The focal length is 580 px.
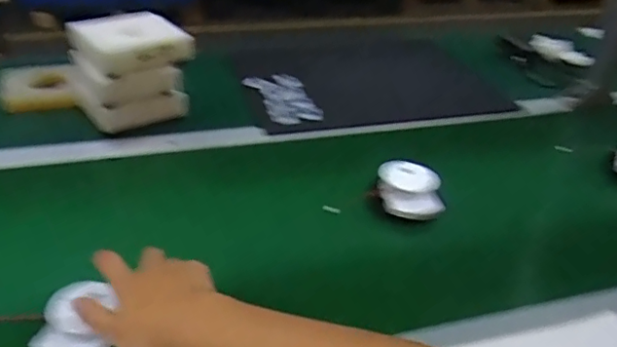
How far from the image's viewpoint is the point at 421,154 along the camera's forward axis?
1.146 meters

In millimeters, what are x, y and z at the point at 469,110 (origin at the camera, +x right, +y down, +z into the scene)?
(306, -120, 1095)

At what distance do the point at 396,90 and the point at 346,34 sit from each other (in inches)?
6.69

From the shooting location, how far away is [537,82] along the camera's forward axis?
114.8 centimetres

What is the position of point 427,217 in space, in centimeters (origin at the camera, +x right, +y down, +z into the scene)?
(15.1, 5.6, 73.6)

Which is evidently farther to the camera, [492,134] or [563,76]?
[563,76]

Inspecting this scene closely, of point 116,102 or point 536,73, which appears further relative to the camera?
point 536,73

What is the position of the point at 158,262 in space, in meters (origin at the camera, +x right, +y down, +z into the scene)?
(-0.143, 0.084, 0.547)

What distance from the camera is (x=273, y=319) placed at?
0.434 m

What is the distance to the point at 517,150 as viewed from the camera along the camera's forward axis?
988 millimetres

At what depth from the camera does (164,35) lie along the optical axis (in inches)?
33.64

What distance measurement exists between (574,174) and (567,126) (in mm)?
79

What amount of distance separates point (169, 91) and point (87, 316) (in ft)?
1.499

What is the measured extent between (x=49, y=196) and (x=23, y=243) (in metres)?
0.082

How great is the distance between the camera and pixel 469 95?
108.8 cm

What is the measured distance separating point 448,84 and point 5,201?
0.807m

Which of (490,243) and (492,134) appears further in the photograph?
(490,243)

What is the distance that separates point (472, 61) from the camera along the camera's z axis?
3.855 feet

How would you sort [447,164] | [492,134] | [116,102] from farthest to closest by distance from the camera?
[447,164]
[492,134]
[116,102]

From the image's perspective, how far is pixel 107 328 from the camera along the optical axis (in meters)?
0.499

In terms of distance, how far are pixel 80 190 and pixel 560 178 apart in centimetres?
79.2

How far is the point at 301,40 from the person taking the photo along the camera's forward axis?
1328 mm

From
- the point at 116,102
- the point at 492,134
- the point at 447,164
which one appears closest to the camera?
the point at 116,102
